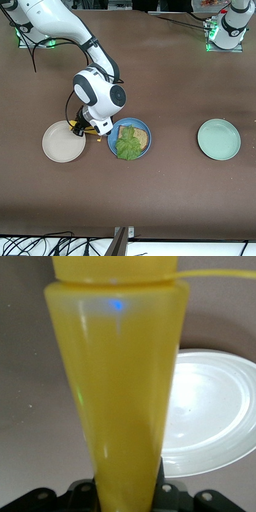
further back: the bottle at 114,389 or the spot at 31,465: the spot at 31,465
distance from camera to the spot at 91,304: 12.2 centimeters
camera-nearest of the spot at 246,499 and the spot at 218,256: the spot at 218,256
